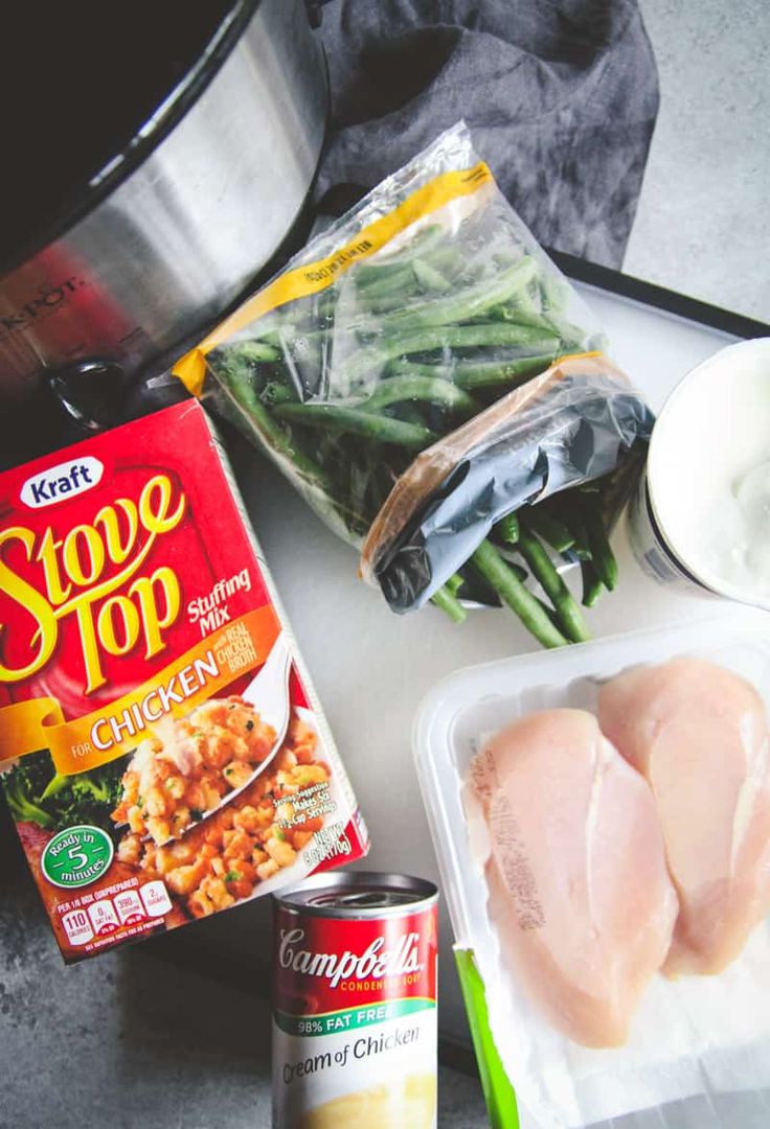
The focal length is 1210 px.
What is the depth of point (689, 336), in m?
0.598
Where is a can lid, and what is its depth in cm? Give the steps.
Location: (359, 895)
Edges: (275, 899), (437, 892)
Size in the image = sqrt((437 - 275)^2 + (899 - 892)^2) = 162 px
Real size ≈ 7.0 cm
Distance = focal length * real size / size in the image = 1210 * 7.0 / 162 = 52.3 cm
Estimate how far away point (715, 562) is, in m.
0.509
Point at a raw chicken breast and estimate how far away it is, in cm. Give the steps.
Location: (573, 872)
Edges: (544, 711), (610, 1045)
Size in the image = sqrt((610 - 544)^2 + (1045 - 711)^2) = 340 px
Real size ≈ 14.9 cm
Distance = focal length * real size / size in the image = 1210 * 14.9 / 340 = 53.0 cm
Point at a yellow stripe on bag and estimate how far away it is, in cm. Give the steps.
Location: (333, 265)
Edges: (172, 370), (484, 163)
Size in the image = sqrt((484 - 172)^2 + (370 - 163)^2) = 374 px
Real size ≈ 17.4 cm
Distance = focal length * real size / size in the image = 1210 * 17.4 / 374 = 56.3 cm
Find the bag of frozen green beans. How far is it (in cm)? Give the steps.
Location: (436, 398)
Edges: (327, 227), (586, 634)
Size in the image = sqrt((586 - 327)^2 + (634 - 227)^2) = 482 px
Real size ≈ 21.6 cm
Distance = focal length * real size / size in the image = 1210 * 21.6 / 482 = 54.2 cm
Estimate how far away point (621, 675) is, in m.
0.550
